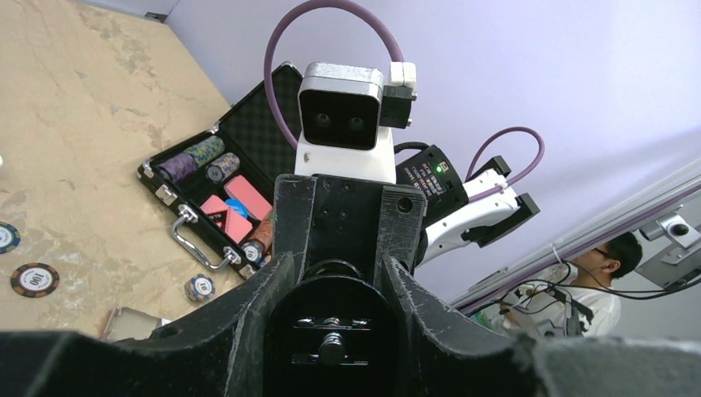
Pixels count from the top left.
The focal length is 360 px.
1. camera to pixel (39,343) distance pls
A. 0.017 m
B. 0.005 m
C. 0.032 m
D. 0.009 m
C.
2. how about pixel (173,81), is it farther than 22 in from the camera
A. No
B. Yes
B.
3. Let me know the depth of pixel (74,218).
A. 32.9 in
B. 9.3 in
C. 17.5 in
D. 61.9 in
C.
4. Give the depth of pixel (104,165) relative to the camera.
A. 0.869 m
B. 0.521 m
B.
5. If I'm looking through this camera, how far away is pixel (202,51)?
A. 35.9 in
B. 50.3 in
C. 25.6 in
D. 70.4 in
A.
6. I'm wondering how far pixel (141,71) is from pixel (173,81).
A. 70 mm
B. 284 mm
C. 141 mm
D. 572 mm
A.
